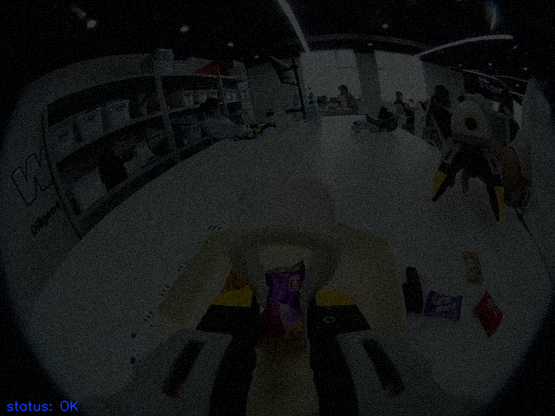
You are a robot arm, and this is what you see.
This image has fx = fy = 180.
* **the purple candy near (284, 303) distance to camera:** 0.118 m
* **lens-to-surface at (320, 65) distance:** 4.084 m
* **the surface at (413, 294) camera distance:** 0.113 m
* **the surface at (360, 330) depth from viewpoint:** 0.059 m
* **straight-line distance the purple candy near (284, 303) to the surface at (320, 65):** 5.917 m
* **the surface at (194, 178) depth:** 0.537 m
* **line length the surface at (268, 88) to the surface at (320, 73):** 1.628 m
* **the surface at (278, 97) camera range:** 4.347 m
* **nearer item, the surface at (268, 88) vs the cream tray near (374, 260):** The cream tray near (374, 260)
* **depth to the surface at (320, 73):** 4.210 m
